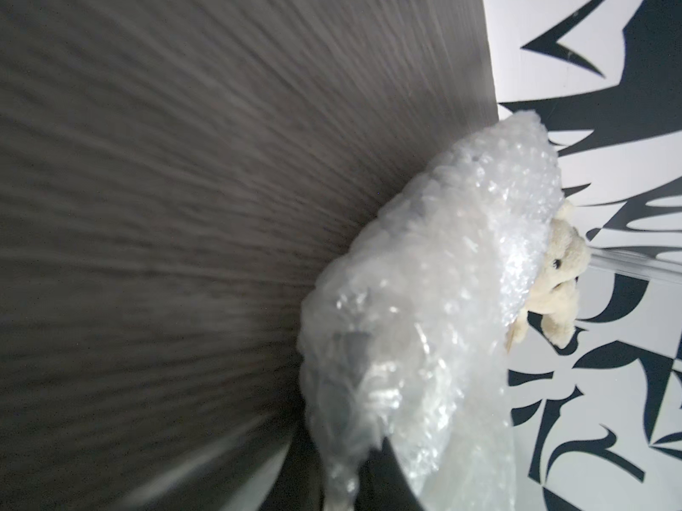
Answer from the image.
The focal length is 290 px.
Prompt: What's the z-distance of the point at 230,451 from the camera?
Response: 0.07 m

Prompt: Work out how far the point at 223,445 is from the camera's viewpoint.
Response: 0.07 m

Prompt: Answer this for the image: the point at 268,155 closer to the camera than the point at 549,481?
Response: yes

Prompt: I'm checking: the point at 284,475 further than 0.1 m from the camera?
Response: no

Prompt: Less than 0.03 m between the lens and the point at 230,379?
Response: no

